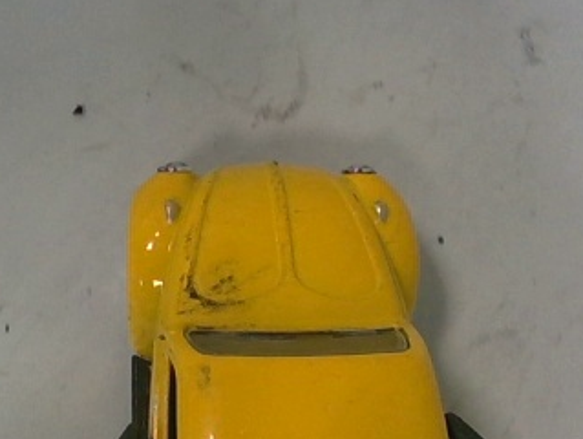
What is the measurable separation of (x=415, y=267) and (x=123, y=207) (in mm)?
57

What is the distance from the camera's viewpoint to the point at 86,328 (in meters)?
0.13

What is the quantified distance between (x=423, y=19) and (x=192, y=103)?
5.8cm

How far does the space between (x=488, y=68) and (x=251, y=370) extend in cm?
10.9

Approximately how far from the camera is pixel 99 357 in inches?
4.91

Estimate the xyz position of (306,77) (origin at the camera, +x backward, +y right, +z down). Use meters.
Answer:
(-0.162, 0.003, -0.030)

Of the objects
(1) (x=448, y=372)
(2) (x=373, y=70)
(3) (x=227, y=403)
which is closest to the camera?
(3) (x=227, y=403)

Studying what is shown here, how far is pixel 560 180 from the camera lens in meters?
0.16

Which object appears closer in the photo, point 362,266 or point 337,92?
point 362,266

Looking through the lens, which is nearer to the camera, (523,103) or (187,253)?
(187,253)

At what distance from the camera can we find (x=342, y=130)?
0.517 ft

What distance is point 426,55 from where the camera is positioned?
169 millimetres

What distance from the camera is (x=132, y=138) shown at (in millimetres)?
146

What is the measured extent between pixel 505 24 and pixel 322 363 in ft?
0.38

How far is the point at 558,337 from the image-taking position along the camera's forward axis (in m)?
0.14

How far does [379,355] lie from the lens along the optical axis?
3.57 inches

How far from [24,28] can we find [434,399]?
0.12 metres

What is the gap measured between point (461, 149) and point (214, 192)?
70mm

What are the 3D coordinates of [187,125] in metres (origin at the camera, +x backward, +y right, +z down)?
(-0.151, -0.022, -0.019)

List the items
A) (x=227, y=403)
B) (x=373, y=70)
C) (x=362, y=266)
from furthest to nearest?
(x=373, y=70) → (x=362, y=266) → (x=227, y=403)

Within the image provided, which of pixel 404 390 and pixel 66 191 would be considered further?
pixel 66 191

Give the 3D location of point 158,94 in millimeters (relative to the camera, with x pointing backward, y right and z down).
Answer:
(-152, -28, -26)

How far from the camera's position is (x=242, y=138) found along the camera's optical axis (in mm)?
152
